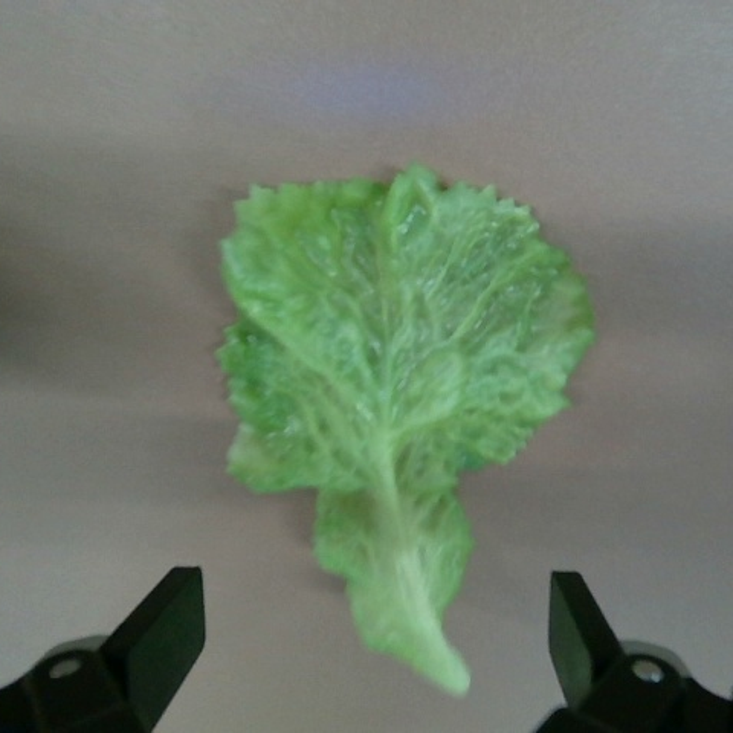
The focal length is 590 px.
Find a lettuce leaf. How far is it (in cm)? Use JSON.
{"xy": [403, 397], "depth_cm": 17.9}
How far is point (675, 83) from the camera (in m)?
0.167
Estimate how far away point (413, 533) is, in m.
0.195
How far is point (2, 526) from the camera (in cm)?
22.4
